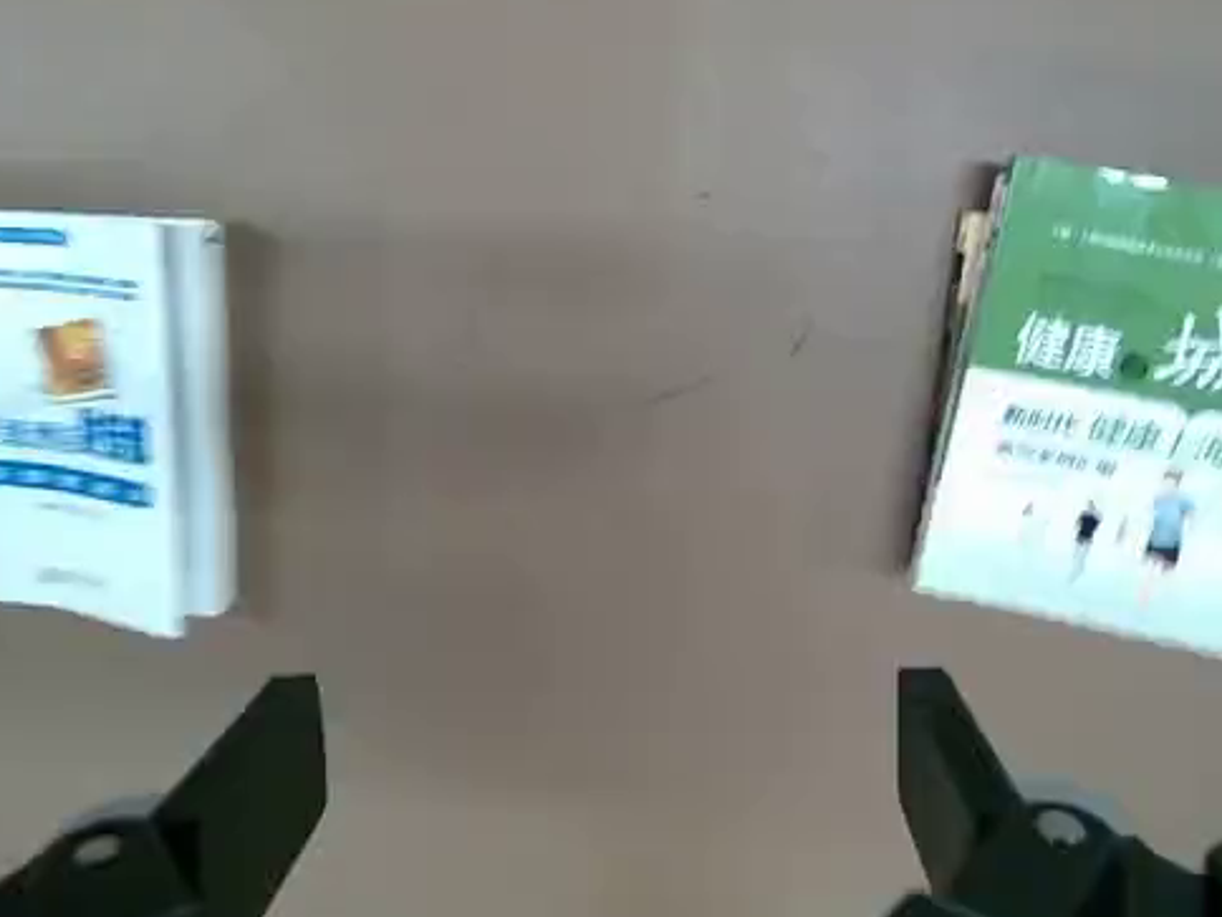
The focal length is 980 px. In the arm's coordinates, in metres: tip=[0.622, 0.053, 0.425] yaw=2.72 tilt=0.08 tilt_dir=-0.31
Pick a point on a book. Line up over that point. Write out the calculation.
Book: pixel (1137, 314)
Where the gripper would land: (714, 338)
Offset right in the image ≈ 0.221 m
Offset up in the image ≈ 0.018 m
Image right, in the arm's axes = (cos(yaw), sin(yaw)) = (cos(2.72), sin(2.72)) = (-0.912, 0.409)
Image up, in the arm's axes = (-sin(yaw), cos(yaw)) = (-0.409, -0.912)
Move = offset right × image right + offset up × image up = 0.221 × (-0.912, 0.409) + 0.018 × (-0.409, -0.912) = (-0.209, 0.074) m
Target = tip + move = (0.622, 0.053) + (-0.209, 0.074) = (0.413, 0.127) m
Distance to move = √((-0.209)² + 0.074²) = 0.222 m
Lined up before moving (within 0.02 m)? 0.222 ≥ 0.02, so no
